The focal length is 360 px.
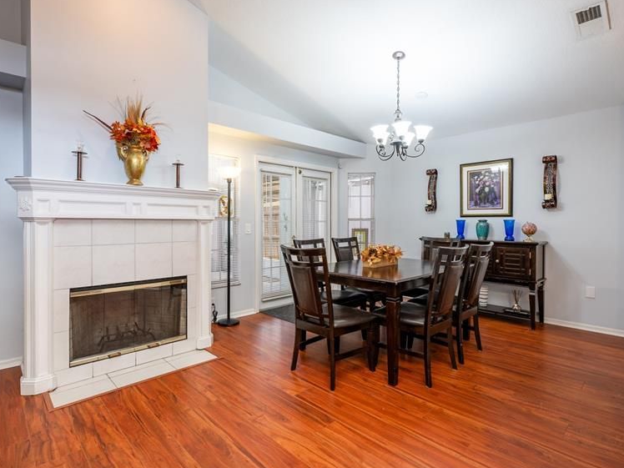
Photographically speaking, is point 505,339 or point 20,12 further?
point 505,339

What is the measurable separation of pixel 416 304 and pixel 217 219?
8.38 ft

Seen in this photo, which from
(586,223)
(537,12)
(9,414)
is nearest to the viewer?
(9,414)

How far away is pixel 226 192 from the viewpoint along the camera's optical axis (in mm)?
4593

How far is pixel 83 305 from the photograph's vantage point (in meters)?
2.80

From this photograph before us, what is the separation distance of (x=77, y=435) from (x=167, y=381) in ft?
2.48

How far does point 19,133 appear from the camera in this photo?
2.98 m

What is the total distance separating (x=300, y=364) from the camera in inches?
125

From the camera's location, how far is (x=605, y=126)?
4170 millimetres

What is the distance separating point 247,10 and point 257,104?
1.62m

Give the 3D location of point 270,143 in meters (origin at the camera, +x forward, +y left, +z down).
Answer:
(4.99, 0.59, -1.26)

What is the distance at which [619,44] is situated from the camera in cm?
318

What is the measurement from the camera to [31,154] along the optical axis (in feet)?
8.22

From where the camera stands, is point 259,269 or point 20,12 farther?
point 259,269

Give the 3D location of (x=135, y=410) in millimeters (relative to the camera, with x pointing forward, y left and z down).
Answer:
(2362, 1170, 1165)

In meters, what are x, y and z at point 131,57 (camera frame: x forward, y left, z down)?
(3.01, 1.56, -1.52)

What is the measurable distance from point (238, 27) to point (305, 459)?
375 centimetres

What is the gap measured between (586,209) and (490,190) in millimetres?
1049

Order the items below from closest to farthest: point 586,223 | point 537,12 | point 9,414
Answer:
point 9,414 < point 537,12 < point 586,223

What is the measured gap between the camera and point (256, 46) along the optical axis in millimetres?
3832

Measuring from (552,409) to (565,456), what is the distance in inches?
21.6

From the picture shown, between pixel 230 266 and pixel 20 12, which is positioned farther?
pixel 230 266

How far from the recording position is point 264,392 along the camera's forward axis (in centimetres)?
265
